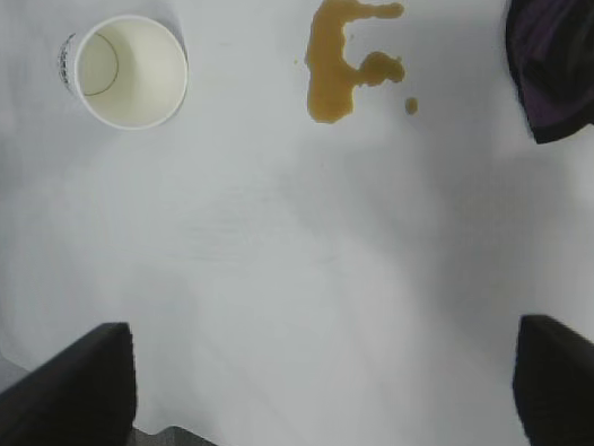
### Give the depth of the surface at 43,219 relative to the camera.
64.0 centimetres.

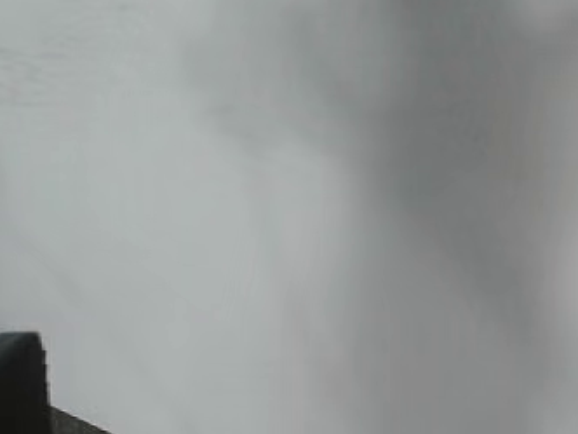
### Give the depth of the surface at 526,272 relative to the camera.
30.2 centimetres.

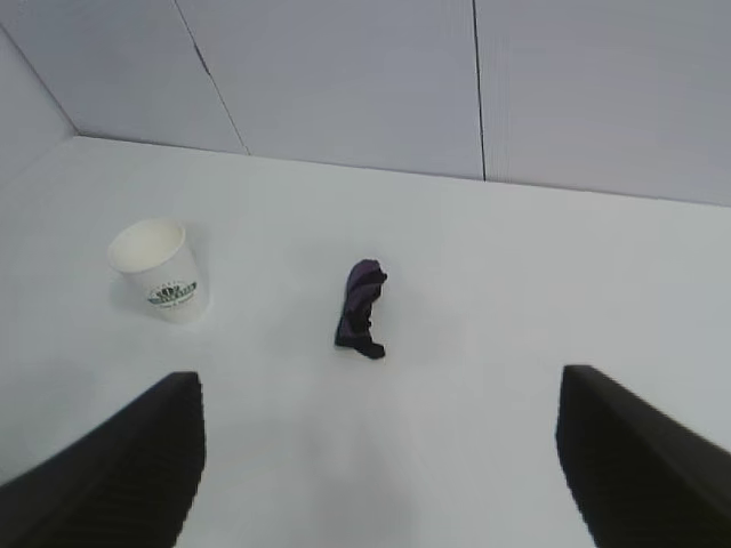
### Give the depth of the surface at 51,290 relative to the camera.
75.9 centimetres.

